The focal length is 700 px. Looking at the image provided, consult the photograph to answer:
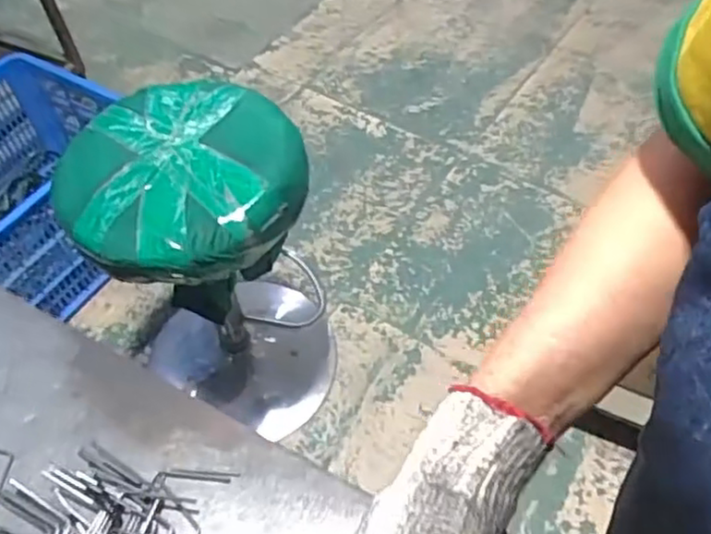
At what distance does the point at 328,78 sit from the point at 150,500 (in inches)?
57.61

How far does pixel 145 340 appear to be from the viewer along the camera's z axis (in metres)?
1.433

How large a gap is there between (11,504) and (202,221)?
0.430 m

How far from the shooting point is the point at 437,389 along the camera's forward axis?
131.5 centimetres

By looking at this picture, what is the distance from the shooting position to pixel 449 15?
200.1cm

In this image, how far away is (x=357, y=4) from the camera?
6.536 ft

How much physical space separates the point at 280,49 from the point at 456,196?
0.722m

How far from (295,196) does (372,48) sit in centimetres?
112.0

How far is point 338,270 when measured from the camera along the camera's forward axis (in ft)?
4.881

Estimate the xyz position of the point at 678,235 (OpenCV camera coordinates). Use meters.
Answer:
(0.154, -0.015, 0.333)

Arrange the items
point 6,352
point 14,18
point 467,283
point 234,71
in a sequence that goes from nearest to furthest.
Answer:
point 6,352 < point 467,283 < point 234,71 < point 14,18

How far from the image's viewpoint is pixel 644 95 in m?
1.748

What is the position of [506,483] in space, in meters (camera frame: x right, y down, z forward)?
(0.067, 0.096, 0.310)

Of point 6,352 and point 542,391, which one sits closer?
point 542,391

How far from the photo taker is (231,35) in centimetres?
208.1

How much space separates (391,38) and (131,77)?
0.730 metres

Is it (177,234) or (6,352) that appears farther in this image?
(177,234)

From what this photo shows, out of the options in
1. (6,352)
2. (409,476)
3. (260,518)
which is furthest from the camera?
(6,352)

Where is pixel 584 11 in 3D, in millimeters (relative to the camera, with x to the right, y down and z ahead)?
(657, -734, 2009)

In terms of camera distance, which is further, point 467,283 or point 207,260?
point 467,283

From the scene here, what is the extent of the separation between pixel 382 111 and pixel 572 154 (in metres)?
0.478

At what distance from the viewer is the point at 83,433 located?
1.808 feet

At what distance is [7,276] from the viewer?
4.471 ft
